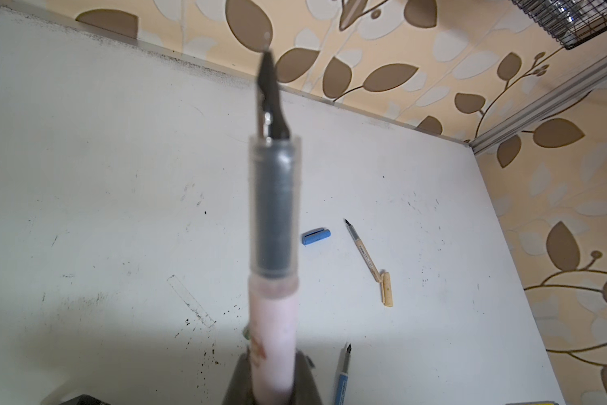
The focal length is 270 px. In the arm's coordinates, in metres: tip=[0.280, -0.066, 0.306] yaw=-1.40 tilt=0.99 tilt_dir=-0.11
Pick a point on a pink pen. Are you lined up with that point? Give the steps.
Pink pen: pixel (274, 309)
Where the gripper would land if it went straight down: (177, 366)
Gap right in the picture ≈ -0.015 m (measured parallel to the ground, though from here the point appears right of the landing spot)
Gap up in the picture ≈ 0.013 m
Picture right, in the arm's axes = (cos(yaw), sin(yaw)) = (cos(-1.40), sin(-1.40)) = (0.170, -0.985)
Picture up, in the arm's axes = (-sin(yaw), cos(yaw)) = (0.985, 0.170)
Move = gap right * picture right + gap up * picture up = -0.015 * (0.170, -0.985) + 0.013 * (0.985, 0.170) = (0.010, 0.017) m
Goal = tip + move = (0.280, -0.066) + (0.010, 0.017) = (0.290, -0.049) m
Length of the move = sqrt(0.010^2 + 0.017^2) = 0.01972 m
Lined up (within 0.02 m)? 0.01972 < 0.02, so yes
